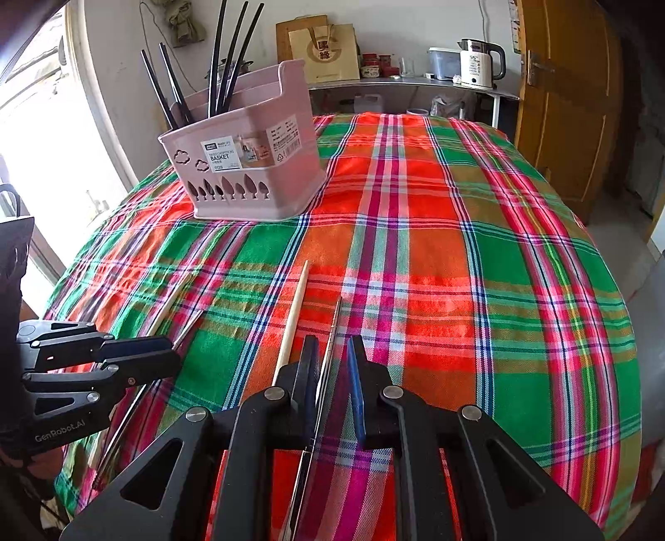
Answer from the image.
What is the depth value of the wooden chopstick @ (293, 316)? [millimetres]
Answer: 154 millimetres
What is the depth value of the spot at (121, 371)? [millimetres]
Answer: 100 millimetres
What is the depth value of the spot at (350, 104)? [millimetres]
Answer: 1187 millimetres
